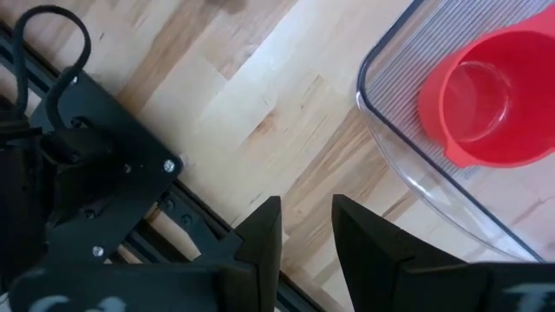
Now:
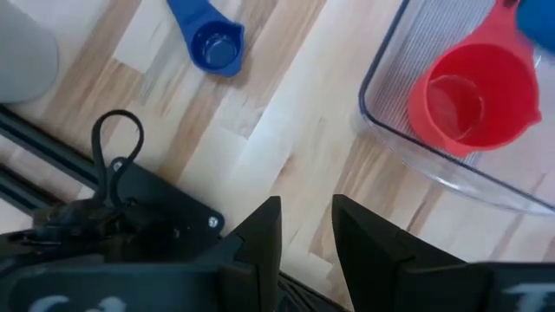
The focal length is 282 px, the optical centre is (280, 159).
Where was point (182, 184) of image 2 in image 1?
[144, 115]
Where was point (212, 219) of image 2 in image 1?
[168, 163]
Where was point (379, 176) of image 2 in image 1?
[364, 158]
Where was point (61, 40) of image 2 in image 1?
out of view
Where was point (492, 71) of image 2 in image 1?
[538, 72]
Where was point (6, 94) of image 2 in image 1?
out of view
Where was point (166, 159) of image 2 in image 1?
[132, 81]
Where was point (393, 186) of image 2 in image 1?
[376, 173]
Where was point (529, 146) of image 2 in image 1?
[539, 167]
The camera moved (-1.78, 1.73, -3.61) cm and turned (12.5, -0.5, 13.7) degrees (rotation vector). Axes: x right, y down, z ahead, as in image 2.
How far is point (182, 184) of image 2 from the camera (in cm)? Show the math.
Same point in image 1: (144, 115)
Lens distortion: small
Without the rotation = (144, 115) rotated by (-12.5, 0.5, -13.7) degrees = (147, 209)
Disparity in x = 147 - 182 = -35 px
Pixels from centre = 147 - 280 = -133 px
Depth = (focal length * move right - pixels from centre * move ahead) / disparity = (282 * (-1.78) - (-133) * (-3.61)) / (-35) = (-501.96 - 480.13) / (-35) = -982.09 / (-35) = 28.1 cm
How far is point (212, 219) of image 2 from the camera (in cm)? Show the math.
Same point in image 1: (168, 163)
Lens distortion: small
Without the rotation = (168, 163) rotated by (-12.5, 0.5, -13.7) degrees = (178, 253)
Disparity in x = 178 - 212 = -34 px
Pixels from centre = 178 - 280 = -102 px
Depth = (focal length * move right - pixels from centre * move ahead) / disparity = (282 * (-1.78) - (-102) * (-3.61)) / (-34) = (-501.96 - 368.22) / (-34) = -870.18 / (-34) = 25.6 cm
